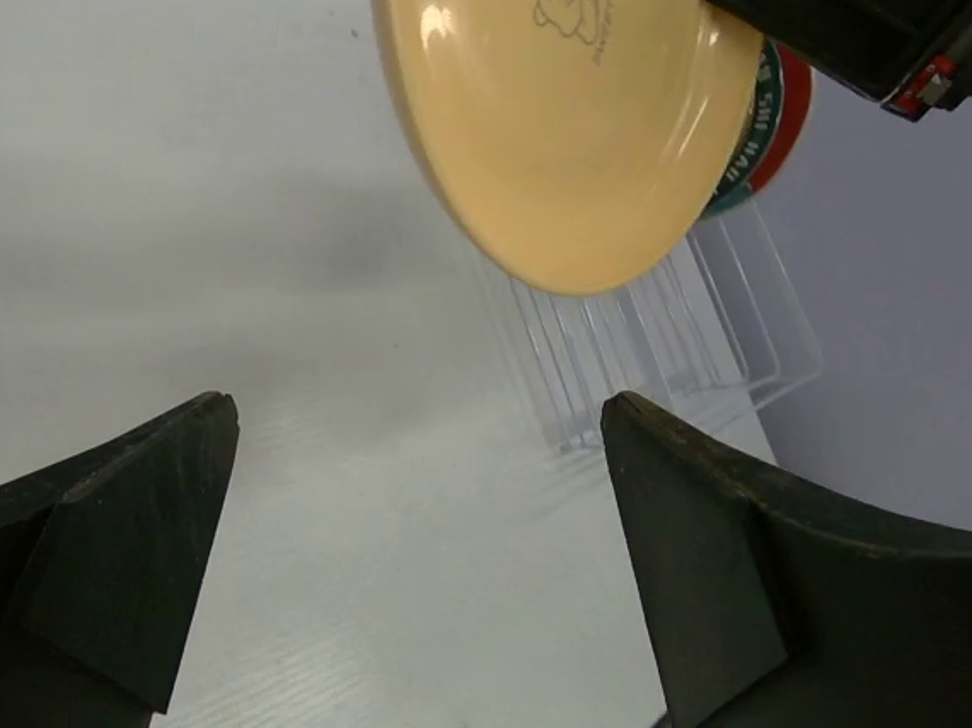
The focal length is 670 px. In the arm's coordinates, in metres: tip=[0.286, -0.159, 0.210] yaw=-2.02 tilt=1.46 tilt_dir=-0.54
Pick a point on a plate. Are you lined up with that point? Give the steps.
Plate: pixel (577, 98)
Where the gripper would land, going straight down: (125, 549)
Error right in the image ≈ 0.056 m
Error up in the image ≈ 0.127 m
Image right, in the arm's axes = (cos(yaw), sin(yaw)) = (cos(-2.02), sin(-2.02)) = (-0.434, -0.901)
Image up, in the arm's axes = (-sin(yaw), cos(yaw)) = (0.901, -0.434)
Move = error right × image right + error up × image up = 0.056 × (-0.434, -0.901) + 0.127 × (0.901, -0.434) = (0.090, -0.106) m
Goal = tip + move = (0.286, -0.159) + (0.090, -0.106) = (0.376, -0.265) m
Distance to move = √(0.090² + (-0.106)²) = 0.139 m
Lined up (within 0.02 m)? 0.139 ≥ 0.02, so no
